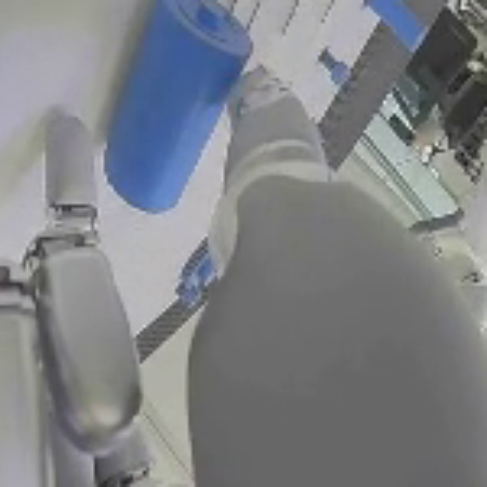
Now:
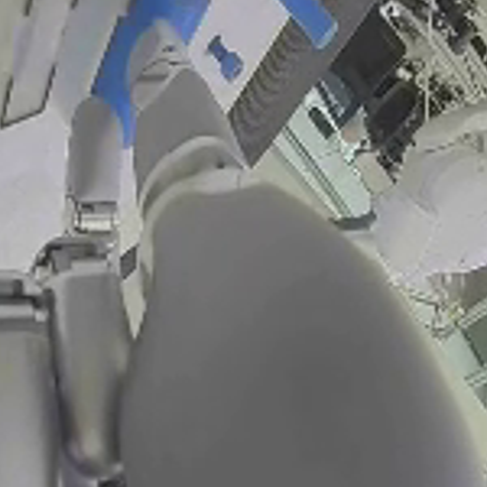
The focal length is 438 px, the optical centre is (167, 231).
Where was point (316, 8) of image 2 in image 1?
[405, 14]
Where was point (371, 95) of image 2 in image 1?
[445, 92]
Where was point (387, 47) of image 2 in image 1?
[458, 41]
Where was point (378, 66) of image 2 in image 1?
[450, 61]
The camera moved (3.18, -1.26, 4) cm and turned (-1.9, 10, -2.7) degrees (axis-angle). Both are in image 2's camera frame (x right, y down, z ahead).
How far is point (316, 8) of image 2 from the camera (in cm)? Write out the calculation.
Same point in image 1: (405, 14)
Lens distortion: too large to triangulate
Depth by eye ~ 22.1 cm
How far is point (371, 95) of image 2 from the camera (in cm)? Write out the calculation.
Same point in image 1: (445, 92)
Lens distortion: too large to triangulate
Depth by eye ~ 166.2 cm
